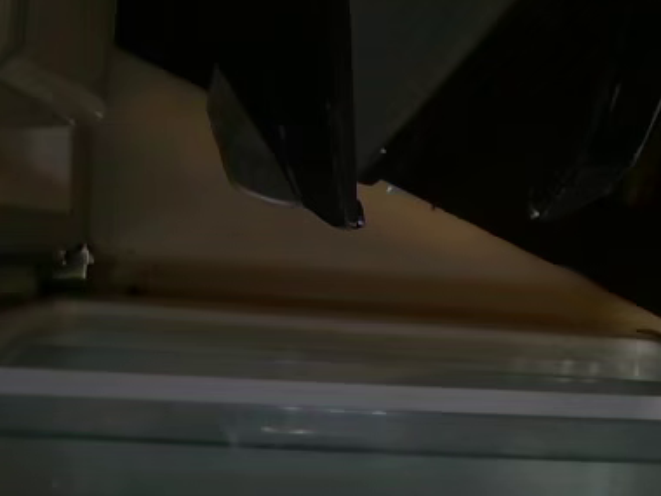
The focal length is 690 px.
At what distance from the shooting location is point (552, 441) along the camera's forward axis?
1.032 ft

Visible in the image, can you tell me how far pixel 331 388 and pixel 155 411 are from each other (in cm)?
7.7

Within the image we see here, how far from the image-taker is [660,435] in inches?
12.61

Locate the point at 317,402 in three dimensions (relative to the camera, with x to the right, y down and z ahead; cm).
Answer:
(-0.6, 6.9, 30.3)

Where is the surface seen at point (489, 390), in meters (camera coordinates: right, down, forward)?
(0.073, 0.065, 0.307)

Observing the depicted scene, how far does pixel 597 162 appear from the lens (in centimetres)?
8.5

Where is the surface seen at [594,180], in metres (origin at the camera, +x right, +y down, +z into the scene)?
(0.035, -0.009, 0.090)

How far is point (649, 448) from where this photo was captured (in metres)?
0.321

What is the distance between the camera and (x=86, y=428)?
0.986ft

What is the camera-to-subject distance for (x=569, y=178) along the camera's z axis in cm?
8.8

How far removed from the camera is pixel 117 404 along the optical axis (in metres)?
0.298

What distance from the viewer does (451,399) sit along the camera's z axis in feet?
1.002

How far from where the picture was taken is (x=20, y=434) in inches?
11.83
